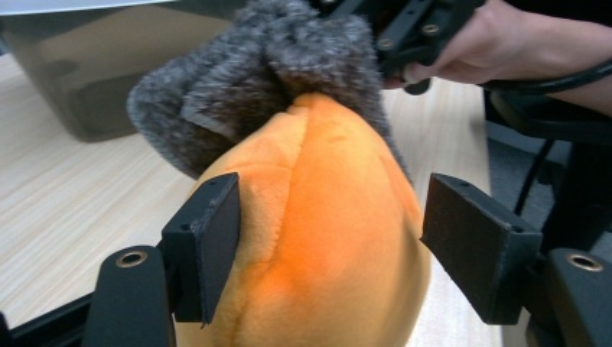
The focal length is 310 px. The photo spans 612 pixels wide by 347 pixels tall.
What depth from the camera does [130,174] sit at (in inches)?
10.56

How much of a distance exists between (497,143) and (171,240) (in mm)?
1664

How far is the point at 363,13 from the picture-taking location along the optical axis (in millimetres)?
178

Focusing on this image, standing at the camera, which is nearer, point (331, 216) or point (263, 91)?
point (331, 216)

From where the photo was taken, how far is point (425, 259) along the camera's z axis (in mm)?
119

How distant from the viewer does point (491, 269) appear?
0.239 feet

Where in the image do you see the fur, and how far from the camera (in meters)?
[274,65], 0.122 meters

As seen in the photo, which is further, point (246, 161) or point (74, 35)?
point (74, 35)

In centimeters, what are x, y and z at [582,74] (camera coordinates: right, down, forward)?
(21.1, -7.5, 23.6)

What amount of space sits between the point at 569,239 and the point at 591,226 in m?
0.03

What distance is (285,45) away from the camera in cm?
12.1

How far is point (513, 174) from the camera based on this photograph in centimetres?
129.5

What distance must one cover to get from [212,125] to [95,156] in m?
0.20

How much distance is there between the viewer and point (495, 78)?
0.823ft

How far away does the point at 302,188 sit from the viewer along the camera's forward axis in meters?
0.10

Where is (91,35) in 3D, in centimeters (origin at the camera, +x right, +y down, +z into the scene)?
(-16.0, -10.3, 23.3)

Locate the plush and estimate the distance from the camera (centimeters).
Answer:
(311, 220), 10.3 centimeters

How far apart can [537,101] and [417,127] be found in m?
0.11

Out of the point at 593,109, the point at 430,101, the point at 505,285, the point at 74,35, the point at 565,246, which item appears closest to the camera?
the point at 505,285
